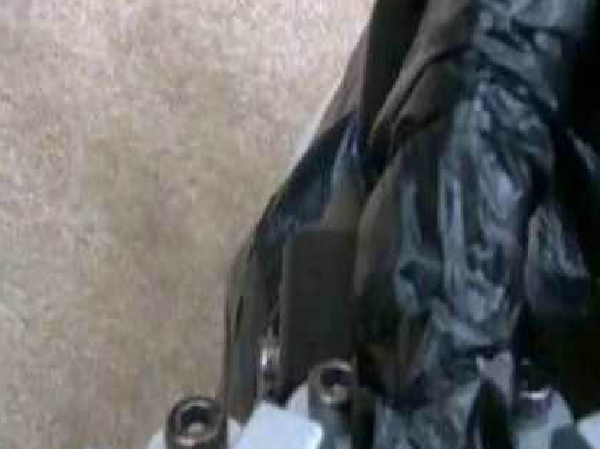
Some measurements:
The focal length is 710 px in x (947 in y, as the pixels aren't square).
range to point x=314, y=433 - 8.7 cm
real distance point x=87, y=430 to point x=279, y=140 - 19.2 cm
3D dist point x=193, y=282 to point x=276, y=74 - 14.0 cm
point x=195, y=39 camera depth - 47.0 cm
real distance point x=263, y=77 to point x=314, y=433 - 41.2 cm
